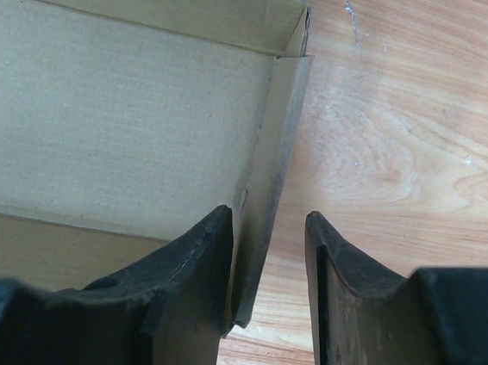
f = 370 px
Tell me the sideways distance I'd have to cover to line up with the box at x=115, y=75. [meters] Leave out the unit. Use signs: + is right. Answer: -0.06
how far away is the box from the camera in this shot
[meters] Leave out the unit. Answer: 0.15
